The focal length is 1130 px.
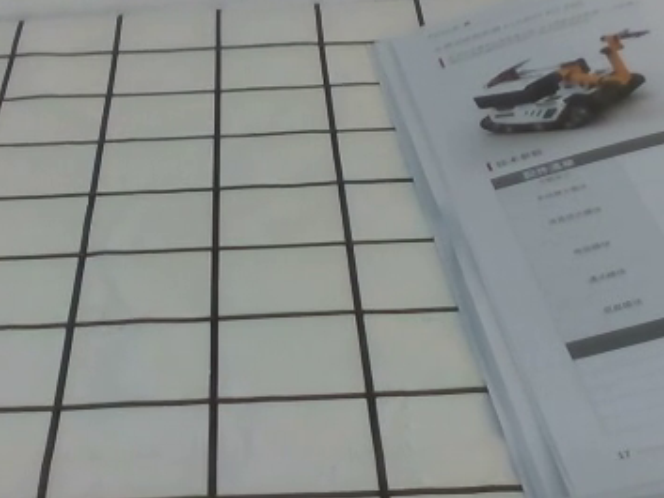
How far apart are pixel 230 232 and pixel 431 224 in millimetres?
75

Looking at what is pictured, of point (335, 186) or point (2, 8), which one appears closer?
point (335, 186)

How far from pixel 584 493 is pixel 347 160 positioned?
19.2 cm

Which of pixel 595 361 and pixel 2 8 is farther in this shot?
pixel 2 8

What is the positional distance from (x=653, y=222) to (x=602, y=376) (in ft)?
0.234

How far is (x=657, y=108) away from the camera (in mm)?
448

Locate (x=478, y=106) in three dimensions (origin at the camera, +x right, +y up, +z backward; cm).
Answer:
(6.0, 5.9, -48.2)

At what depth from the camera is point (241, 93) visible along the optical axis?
0.516 meters

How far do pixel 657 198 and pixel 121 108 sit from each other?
0.234 metres

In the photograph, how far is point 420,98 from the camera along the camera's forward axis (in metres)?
0.500

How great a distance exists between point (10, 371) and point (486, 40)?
0.270 m

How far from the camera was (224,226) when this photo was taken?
1.417 feet

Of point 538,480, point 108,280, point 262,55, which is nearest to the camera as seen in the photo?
point 538,480

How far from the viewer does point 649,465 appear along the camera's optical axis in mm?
323

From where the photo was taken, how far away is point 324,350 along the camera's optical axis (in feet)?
1.224

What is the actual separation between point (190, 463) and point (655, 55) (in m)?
0.266

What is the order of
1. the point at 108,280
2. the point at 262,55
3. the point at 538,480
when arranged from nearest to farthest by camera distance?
the point at 538,480 → the point at 108,280 → the point at 262,55

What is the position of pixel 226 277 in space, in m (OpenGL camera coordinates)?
(-0.038, -0.010, -0.406)

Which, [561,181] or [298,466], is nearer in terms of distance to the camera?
[298,466]

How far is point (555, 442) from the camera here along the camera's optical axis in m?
0.334

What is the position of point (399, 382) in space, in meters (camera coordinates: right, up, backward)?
(0.021, -0.042, -0.360)

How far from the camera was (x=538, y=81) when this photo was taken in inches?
19.03

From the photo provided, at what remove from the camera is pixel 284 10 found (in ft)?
1.909
